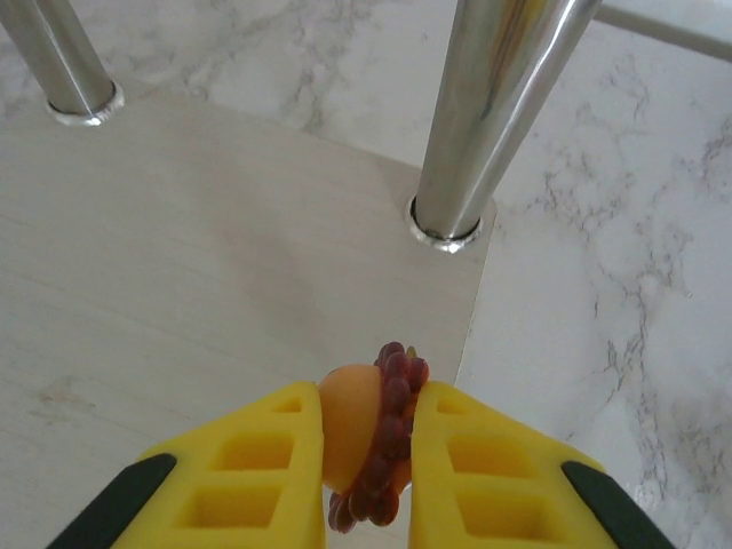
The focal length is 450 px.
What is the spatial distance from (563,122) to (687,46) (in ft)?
0.633

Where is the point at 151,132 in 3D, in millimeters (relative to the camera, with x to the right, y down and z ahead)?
(-88, -58, 183)

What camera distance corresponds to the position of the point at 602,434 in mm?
203

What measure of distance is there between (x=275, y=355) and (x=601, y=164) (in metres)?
0.256

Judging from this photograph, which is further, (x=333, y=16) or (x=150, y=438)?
(x=333, y=16)

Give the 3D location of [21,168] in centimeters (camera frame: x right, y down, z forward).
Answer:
(-13.1, -4.0, 16.9)

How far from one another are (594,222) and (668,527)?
159mm

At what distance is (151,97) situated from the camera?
0.193 m

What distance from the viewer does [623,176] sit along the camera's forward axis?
0.287 metres

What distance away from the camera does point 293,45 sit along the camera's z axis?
12.83 inches

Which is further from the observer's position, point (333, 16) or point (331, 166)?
point (333, 16)

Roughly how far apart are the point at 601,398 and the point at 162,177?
21.7 cm

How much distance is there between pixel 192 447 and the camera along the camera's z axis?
6.7 centimetres

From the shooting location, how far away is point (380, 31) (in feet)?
1.130

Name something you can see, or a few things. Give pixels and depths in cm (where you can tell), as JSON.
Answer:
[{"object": "silver leg", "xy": [492, 103], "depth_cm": 11.9}, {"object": "small figurine", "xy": [349, 414]}]

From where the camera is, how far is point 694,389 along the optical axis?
21.8 cm

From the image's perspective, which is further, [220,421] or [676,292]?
[676,292]

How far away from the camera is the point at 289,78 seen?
307 mm
